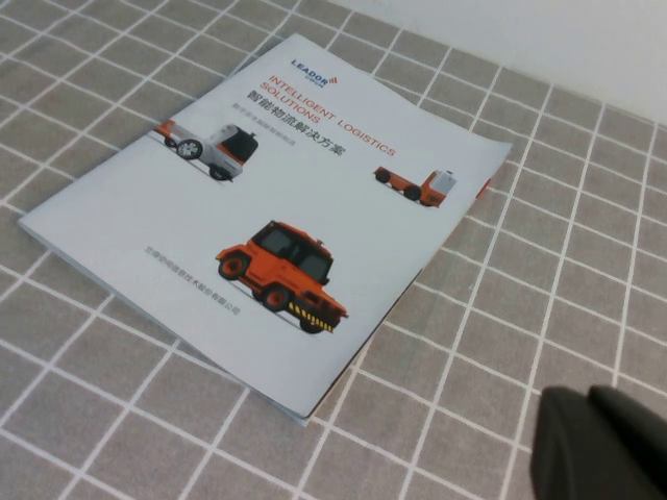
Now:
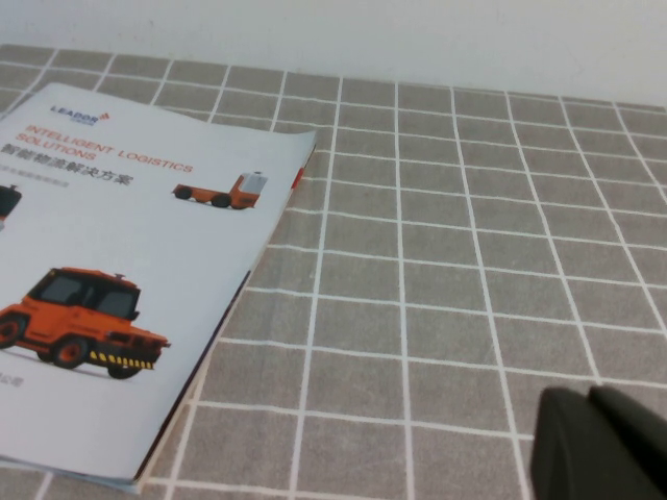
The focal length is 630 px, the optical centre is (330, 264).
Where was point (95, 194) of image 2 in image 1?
[313, 158]
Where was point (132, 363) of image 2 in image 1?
[318, 322]
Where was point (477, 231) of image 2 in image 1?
[631, 288]
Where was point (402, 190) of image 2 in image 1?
[575, 224]
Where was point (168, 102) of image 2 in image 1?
[387, 75]
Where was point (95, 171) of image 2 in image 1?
[317, 135]
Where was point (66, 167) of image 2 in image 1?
[295, 125]
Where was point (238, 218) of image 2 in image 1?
[422, 214]
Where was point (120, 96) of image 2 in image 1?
[349, 59]
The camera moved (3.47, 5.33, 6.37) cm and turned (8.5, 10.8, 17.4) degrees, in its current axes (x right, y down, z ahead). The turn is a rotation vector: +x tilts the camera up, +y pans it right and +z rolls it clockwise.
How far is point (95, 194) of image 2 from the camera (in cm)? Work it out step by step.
Match in image 1: (313, 158)
Lens distortion: small
Corrected for the turn = (313, 158) rotated by (-8.5, -10.8, -17.4) degrees = (177, 278)
Shift in y = 278 - 194 = 84 px
Pixels from centre = 278 - 264 = 14 px
Depth = (focal length * move down - pixels from centre * move ahead) / shift = (630 * 5.33 - 14 * 6.37) / 84 = (3357.9 - 89.18) / 84 = 3268.72 / 84 = 38.9 cm
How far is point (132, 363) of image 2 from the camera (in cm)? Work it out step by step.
Match in image 1: (318, 322)
Lens distortion: small
Corrected for the turn = (318, 322) rotated by (-8.5, -10.8, -17.4) degrees = (231, 439)
Shift in x = 231 - 132 = 99 px
Pixels from centre = 231 - 330 = -99 px
Depth = (focal length * move right - pixels from centre * move ahead) / shift = (630 * 3.47 - (-99) * 6.37) / 99 = (2186.1 - (-630.63)) / 99 = 2816.73 / 99 = 28.5 cm
